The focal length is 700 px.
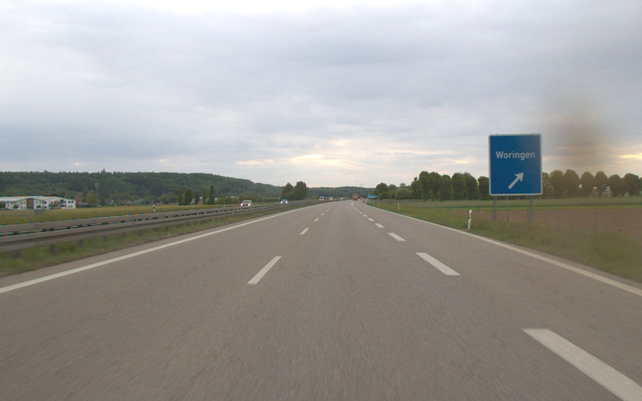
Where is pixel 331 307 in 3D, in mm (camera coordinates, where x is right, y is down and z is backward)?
(153, 1456, -10028)

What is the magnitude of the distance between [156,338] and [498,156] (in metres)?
31.3

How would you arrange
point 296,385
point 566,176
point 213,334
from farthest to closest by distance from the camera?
1. point 566,176
2. point 213,334
3. point 296,385

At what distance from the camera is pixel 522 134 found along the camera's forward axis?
120 ft

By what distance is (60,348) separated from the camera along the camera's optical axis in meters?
7.23

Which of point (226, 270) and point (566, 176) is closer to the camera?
point (226, 270)

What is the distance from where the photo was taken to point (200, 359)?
6777mm

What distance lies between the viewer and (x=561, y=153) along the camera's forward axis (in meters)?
36.4

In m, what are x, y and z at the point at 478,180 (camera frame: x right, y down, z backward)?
(8.44, -1.00, -37.15)

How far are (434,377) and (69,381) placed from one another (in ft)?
10.2

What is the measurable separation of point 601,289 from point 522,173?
25.4 meters

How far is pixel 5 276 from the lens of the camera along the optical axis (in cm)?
1386

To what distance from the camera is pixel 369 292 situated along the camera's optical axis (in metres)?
11.5

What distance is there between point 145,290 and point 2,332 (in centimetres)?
367

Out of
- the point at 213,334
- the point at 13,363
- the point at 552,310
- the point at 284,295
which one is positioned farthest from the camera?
the point at 284,295

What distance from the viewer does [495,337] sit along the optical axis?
26.1 feet

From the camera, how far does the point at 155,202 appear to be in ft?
255

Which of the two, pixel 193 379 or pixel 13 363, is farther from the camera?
pixel 13 363

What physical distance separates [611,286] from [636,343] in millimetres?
5316

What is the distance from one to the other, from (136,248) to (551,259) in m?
12.4

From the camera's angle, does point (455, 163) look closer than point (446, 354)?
No

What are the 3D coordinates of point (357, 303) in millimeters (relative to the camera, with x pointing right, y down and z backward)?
(547, 1452, -10357)

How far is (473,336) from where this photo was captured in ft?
25.8
